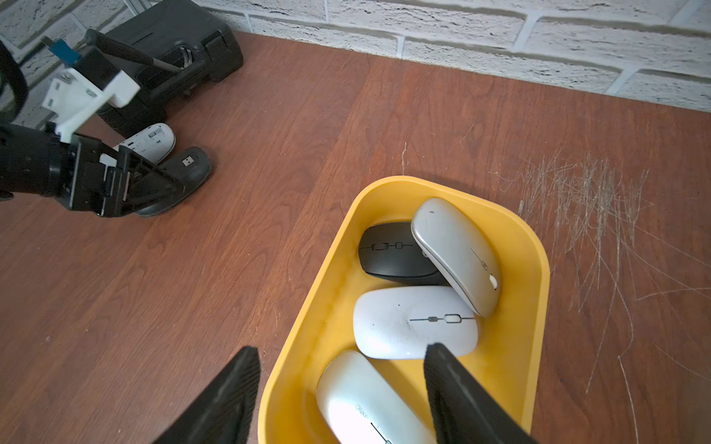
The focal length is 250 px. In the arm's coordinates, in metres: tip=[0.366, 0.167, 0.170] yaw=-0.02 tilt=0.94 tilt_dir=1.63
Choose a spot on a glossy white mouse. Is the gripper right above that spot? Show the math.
Glossy white mouse: pixel (357, 400)
Where the gripper would land: (360, 356)
Gap right in the picture ~ -0.002 m
Gap up in the picture ~ -0.029 m
Picture right, in the arm's axes = (cos(yaw), sin(yaw)) = (cos(-0.02), sin(-0.02)) = (1.000, -0.020)
Picture up, in the arm's axes = (-sin(yaw), cos(yaw)) = (0.020, 1.000)
Move = gap right * picture right + gap up * picture up = -0.002 * (1.000, -0.020) + (-0.029) * (0.020, 1.000) = (-0.003, -0.029) m
Goal = tip + move = (0.366, 0.167) + (-0.003, -0.029) = (0.363, 0.138) m
Distance to move = sqrt((-0.003)**2 + (-0.029)**2) = 0.029 m
Lined up (within 0.02 m)? 0.029 >= 0.02, so no
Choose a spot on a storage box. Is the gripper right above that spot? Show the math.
Storage box: pixel (539, 269)
Where the gripper would land: (360, 356)
Gap right in the picture ~ 0.142 m
Gap up in the picture ~ 0.058 m
Picture right, in the arm's axes = (cos(yaw), sin(yaw)) = (cos(-0.02), sin(-0.02)) = (1.000, -0.020)
Picture up, in the arm's axes = (-sin(yaw), cos(yaw)) = (0.020, 1.000)
Move = gap right * picture right + gap up * picture up = 0.142 * (1.000, -0.020) + 0.058 * (0.020, 1.000) = (0.143, 0.055) m
Goal = tip + move = (0.366, 0.167) + (0.143, 0.055) = (0.509, 0.222) m
Distance to move = sqrt(0.143**2 + 0.055**2) = 0.153 m
Lined up (within 0.02 m)? 0.153 >= 0.02, so no
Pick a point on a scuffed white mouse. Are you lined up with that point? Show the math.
Scuffed white mouse: pixel (411, 323)
Where the gripper would land: (360, 356)
Gap right in the picture ~ 0.047 m
Gap up in the picture ~ 0.025 m
Picture right, in the arm's axes = (cos(yaw), sin(yaw)) = (cos(-0.02), sin(-0.02)) = (1.000, -0.020)
Picture up, in the arm's axes = (-sin(yaw), cos(yaw)) = (0.020, 1.000)
Move = gap right * picture right + gap up * picture up = 0.047 * (1.000, -0.020) + 0.025 * (0.020, 1.000) = (0.048, 0.024) m
Goal = tip + move = (0.366, 0.167) + (0.048, 0.024) = (0.414, 0.191) m
Distance to move = sqrt(0.048**2 + 0.024**2) = 0.054 m
Lined up (within 0.02 m)? 0.054 >= 0.02, so no
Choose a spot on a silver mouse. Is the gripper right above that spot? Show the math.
Silver mouse: pixel (454, 254)
Where the gripper would land: (360, 356)
Gap right in the picture ~ 0.083 m
Gap up in the picture ~ 0.074 m
Picture right, in the arm's axes = (cos(yaw), sin(yaw)) = (cos(-0.02), sin(-0.02)) = (1.000, -0.020)
Picture up, in the arm's axes = (-sin(yaw), cos(yaw)) = (0.020, 1.000)
Move = gap right * picture right + gap up * picture up = 0.083 * (1.000, -0.020) + 0.074 * (0.020, 1.000) = (0.084, 0.072) m
Goal = tip + move = (0.366, 0.167) + (0.084, 0.072) = (0.450, 0.239) m
Distance to move = sqrt(0.084**2 + 0.072**2) = 0.111 m
Lined up (within 0.02 m)? 0.111 >= 0.02, so no
